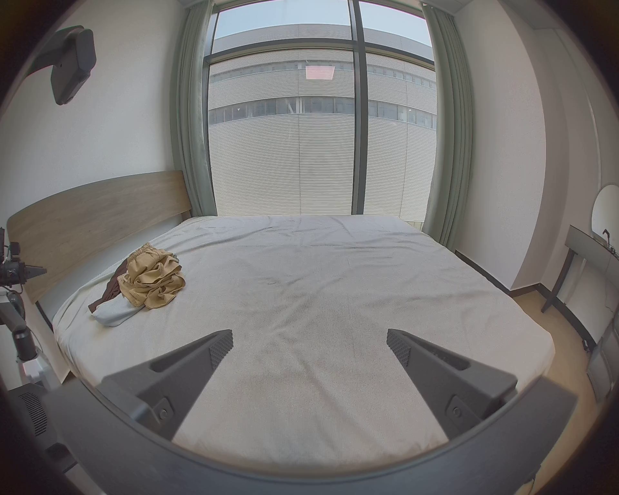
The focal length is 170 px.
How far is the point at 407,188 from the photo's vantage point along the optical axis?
4.436ft

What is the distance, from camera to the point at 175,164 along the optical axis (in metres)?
1.208

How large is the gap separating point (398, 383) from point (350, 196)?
149.7cm

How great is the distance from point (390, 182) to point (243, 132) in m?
1.410

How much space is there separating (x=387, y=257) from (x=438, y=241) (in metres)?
1.154

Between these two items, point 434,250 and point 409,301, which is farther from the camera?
point 434,250

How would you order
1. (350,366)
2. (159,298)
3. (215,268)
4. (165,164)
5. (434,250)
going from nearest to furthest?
(350,366)
(159,298)
(215,268)
(434,250)
(165,164)

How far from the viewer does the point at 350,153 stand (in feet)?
4.484

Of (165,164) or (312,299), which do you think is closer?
(312,299)

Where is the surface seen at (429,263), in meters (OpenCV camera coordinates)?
(0.535, 0.067, 0.645)

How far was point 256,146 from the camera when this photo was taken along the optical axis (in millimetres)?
1330

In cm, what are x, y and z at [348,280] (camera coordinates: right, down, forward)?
(13.6, 11.1, 55.8)

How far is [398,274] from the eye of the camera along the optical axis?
22.84 inches

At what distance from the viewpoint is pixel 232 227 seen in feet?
3.661

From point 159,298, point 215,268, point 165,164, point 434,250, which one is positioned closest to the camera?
point 159,298

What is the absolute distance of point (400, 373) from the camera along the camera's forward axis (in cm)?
25.7

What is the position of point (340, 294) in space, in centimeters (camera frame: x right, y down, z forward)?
(9.6, 13.9, 49.2)

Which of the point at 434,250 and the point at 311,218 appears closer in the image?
the point at 434,250

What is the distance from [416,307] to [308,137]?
1.486 metres

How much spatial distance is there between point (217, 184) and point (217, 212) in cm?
28.3

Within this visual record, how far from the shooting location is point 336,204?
154.7cm

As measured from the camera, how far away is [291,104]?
1188 millimetres

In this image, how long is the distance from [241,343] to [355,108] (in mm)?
1769
